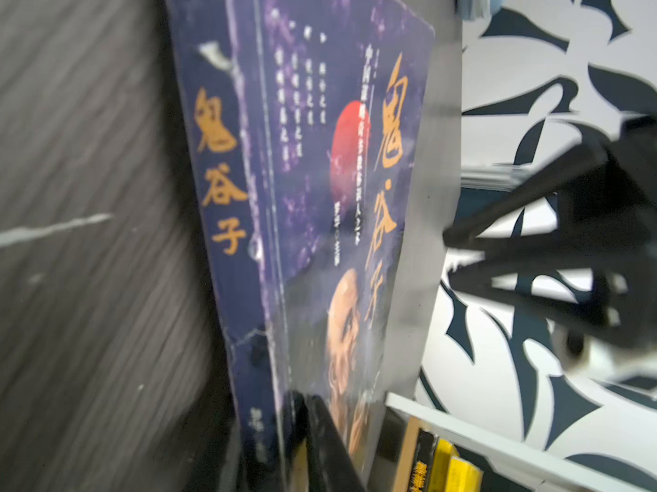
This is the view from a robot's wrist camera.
If a gradient fades the image to black at its bottom edge, which of the yellow book near (462, 480) or the navy book near (302, 49) would be dimmed more? the yellow book
Which side of the image centre is crowded by the yellow book near (462, 480), left or right? right
To guide a person at the camera from the navy book near (302, 49) to the yellow book near (462, 480), do I say go right or left? right
Using a camera frame where z increases straight out from the lens, is the z value of the yellow book near (462, 480) smaller than that of the navy book near (302, 49)? no
Suppose one were moved onto the camera's line of sight to the other, both keeping their distances. Which of the yellow book near (462, 480) or the navy book near (302, 49) would do the blocking? the navy book
